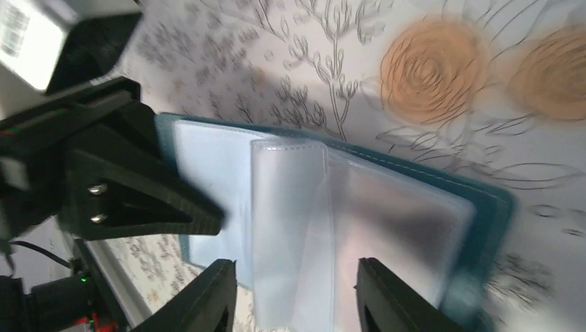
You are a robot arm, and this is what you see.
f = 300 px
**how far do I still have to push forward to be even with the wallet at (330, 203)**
around 3.6 cm

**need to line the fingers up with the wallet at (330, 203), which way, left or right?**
right

